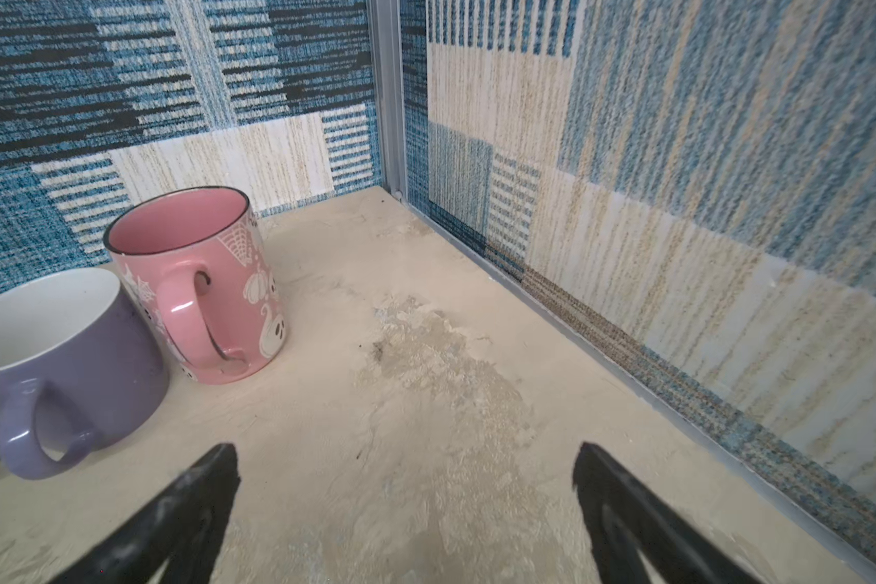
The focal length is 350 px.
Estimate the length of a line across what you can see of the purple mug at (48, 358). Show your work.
Real size ≈ 11.4 cm
Edges: (6, 292), (105, 447)
Size in the image = √((105 − 6)² + (447 − 292)²) = 184 px
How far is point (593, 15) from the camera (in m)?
0.252
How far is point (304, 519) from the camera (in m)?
0.197
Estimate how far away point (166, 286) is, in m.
0.186
